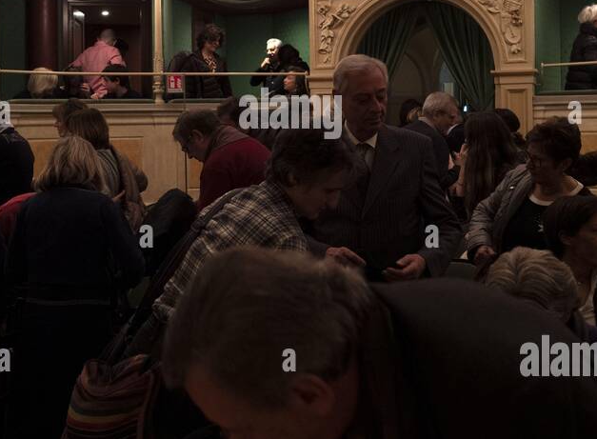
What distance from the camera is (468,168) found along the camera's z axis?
3911 mm

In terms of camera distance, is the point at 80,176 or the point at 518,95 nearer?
the point at 80,176

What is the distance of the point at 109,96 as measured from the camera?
34.6 ft

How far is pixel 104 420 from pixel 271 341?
1221 mm

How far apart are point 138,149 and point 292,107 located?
5.56m

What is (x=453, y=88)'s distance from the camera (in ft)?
39.4

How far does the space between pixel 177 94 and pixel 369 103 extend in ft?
25.9

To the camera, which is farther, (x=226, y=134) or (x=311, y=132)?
(x=226, y=134)

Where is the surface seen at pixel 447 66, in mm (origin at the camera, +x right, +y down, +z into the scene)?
(1914, -1976, 11637)

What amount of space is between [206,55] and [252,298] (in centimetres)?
929

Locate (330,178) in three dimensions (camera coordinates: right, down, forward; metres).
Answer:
(0.09, -0.11, 2.41)

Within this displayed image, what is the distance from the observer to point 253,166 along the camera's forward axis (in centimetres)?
352

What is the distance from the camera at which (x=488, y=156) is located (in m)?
3.89

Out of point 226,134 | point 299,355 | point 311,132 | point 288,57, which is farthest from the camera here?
point 288,57

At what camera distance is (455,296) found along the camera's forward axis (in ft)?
3.77

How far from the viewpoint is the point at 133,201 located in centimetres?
462

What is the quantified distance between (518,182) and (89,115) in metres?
1.96

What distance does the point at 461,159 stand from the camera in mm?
4935

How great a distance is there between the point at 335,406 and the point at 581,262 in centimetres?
188

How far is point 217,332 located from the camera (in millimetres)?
1087

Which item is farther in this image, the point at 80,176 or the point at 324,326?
the point at 80,176

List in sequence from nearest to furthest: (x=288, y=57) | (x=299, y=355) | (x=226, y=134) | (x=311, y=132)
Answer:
(x=299, y=355)
(x=311, y=132)
(x=226, y=134)
(x=288, y=57)

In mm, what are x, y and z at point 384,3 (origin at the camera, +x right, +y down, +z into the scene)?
(1033, -2606, 10835)
